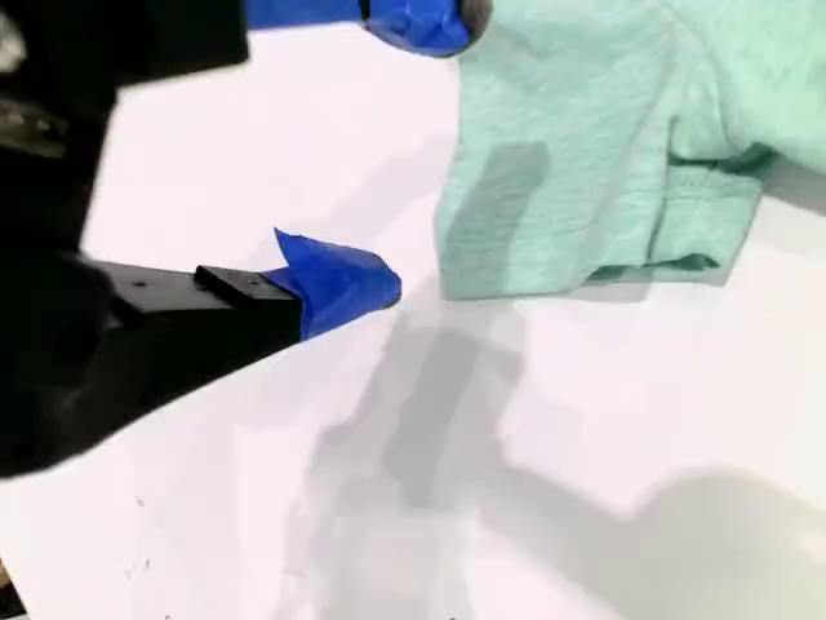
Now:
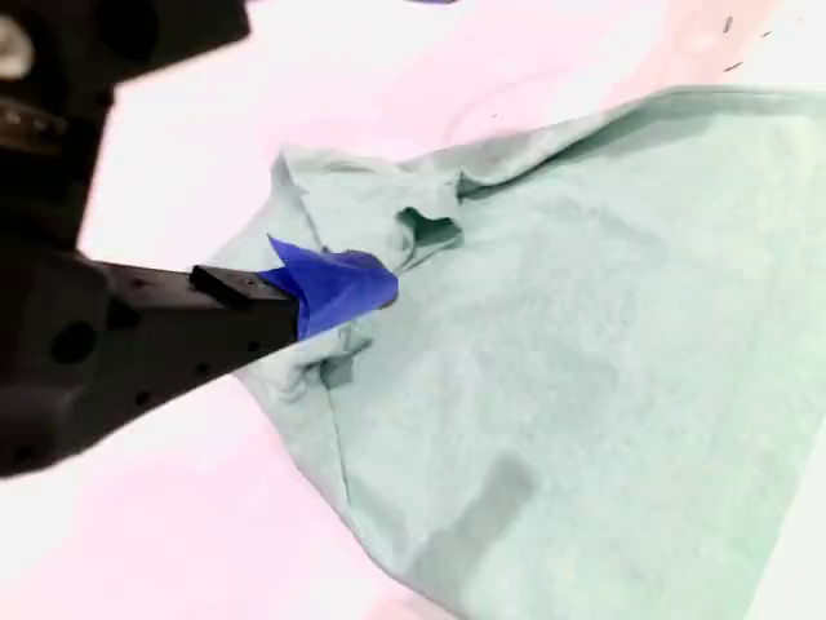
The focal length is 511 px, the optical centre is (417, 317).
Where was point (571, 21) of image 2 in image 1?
out of view
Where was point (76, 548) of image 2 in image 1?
[251, 528]
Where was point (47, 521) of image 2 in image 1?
[195, 479]
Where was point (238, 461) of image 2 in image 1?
[531, 418]
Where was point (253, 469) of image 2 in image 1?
[577, 438]
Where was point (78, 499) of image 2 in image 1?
[228, 453]
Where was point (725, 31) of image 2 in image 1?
out of view
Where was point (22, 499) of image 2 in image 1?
[152, 442]
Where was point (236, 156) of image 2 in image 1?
out of view
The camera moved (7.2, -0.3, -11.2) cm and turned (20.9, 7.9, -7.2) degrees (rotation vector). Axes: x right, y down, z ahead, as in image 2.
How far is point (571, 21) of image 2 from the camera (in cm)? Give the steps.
In image 1: out of view, so can't triangulate
Depth by eye ≈ 20.1 cm
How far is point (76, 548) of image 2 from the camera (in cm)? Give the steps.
In image 1: (251, 528)
Lens distortion: small
With the camera's turn undone = (251, 528) rotated by (-20.9, -7.9, 7.2) degrees = (60, 788)
Shift in y = 788 - 548 = 240 px
Pixels from centre = 788 - 317 = 471 px
Depth = (focal length × move down - pixels from centre × move ahead) / shift = (511 × (-0.3) - 471 × (-11.2)) / 240 = (-153.3 - (-5275.2)) / 240 = 5121.9 / 240 = 21.3 cm
